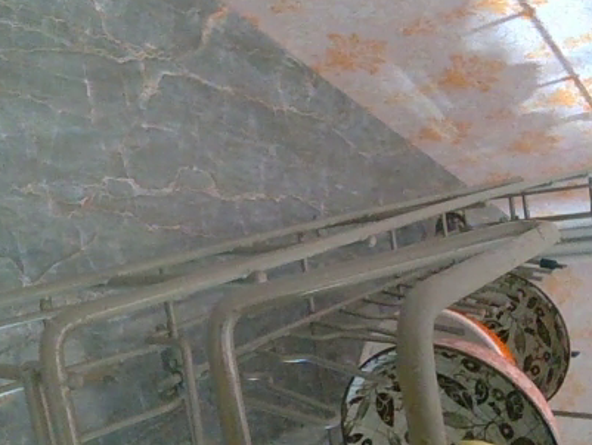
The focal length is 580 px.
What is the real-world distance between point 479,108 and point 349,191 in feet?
0.456

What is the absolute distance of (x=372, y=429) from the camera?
32.6 cm

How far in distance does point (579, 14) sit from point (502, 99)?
116mm

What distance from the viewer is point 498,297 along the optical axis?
1.435 feet

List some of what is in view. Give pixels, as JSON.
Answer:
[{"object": "dish rack", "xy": [235, 303]}]

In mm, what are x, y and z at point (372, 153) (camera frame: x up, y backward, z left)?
(61, -520, -69)

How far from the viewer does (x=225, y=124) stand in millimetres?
390

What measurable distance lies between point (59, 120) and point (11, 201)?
0.050 meters

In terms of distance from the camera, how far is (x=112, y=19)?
335 millimetres

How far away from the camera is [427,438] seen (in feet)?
0.269

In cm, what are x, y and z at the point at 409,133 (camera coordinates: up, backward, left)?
(8.4, -55.9, -10.9)

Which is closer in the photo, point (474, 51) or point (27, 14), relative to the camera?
point (27, 14)

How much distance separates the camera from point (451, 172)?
2.088 feet

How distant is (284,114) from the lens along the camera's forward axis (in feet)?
1.430

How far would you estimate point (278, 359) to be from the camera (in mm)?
390

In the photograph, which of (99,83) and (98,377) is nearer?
(98,377)

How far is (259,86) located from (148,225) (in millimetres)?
141

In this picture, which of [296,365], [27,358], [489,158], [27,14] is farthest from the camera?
[489,158]
